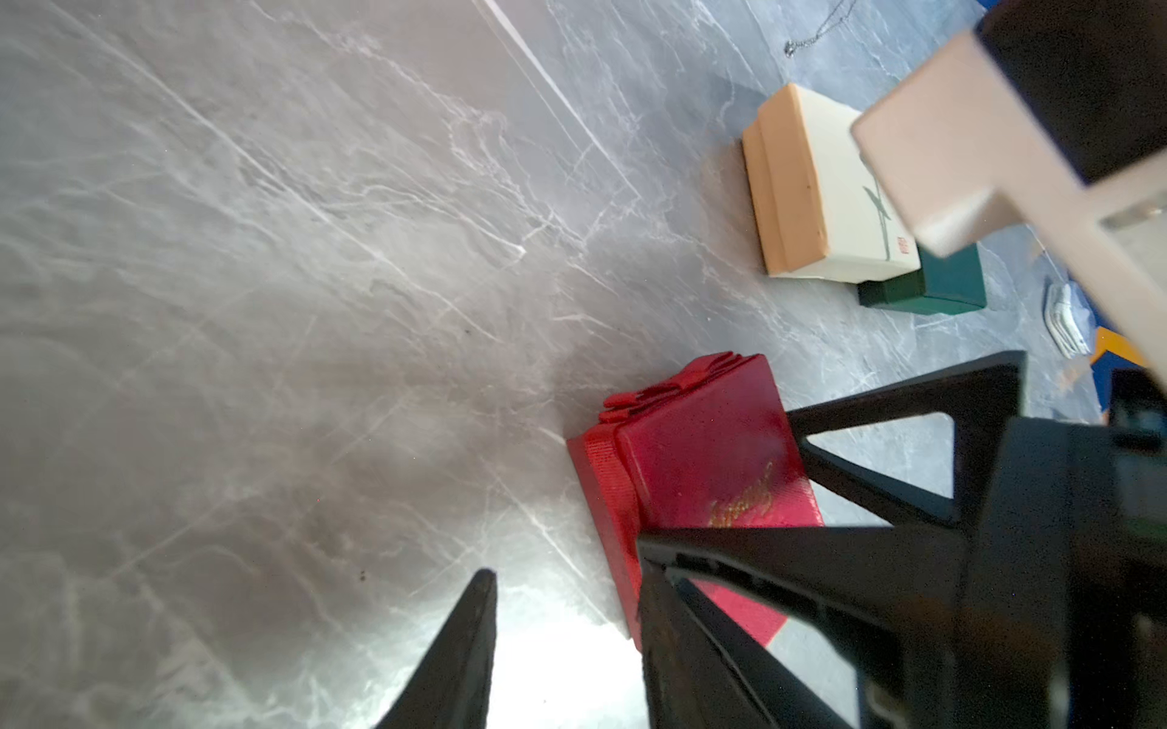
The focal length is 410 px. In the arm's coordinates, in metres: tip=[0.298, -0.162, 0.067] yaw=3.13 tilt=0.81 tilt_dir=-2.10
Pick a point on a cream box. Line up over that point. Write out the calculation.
Cream box: at (821, 189)
Going straight down, the gripper lands at: (499, 543)
Offset right in the image ~ 0.143 m
Offset up in the image ~ 0.146 m
Image right, in the arm's axes = (cos(yaw), sin(yaw)) = (cos(3.13), sin(3.13)) = (-1.000, 0.012)
Image up, in the arm's axes = (-sin(yaw), cos(yaw)) = (-0.012, -1.000)
Move = offset right * image right + offset up * image up = 0.143 * (-1.000, 0.012) + 0.146 * (-0.012, -1.000) = (-0.145, -0.144) m
New position = tip + move = (0.298, -0.162) + (-0.145, -0.144) = (0.153, -0.306) m
Distance to move = sqrt((-0.145)**2 + (-0.144)**2) = 0.204 m
Lined up before moving (within 0.02 m)? 0.204 >= 0.02, so no
